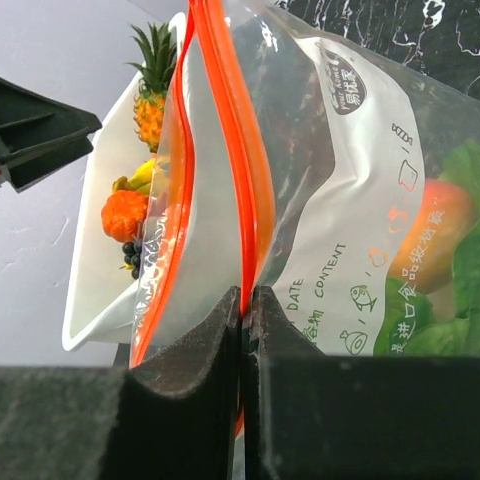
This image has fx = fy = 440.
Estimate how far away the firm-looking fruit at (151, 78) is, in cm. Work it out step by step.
True size ≈ 16.9 cm
Edge pixels: (148, 145), (155, 26)
Size in the image = √((155 − 148)² + (145 − 26)²) = 119 px
Depth = focal length × true size / size in the image = 440 × 16.9 / 119 = 62.5 cm
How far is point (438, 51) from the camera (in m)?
0.425
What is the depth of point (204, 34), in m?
0.137
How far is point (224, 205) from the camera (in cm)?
15.1
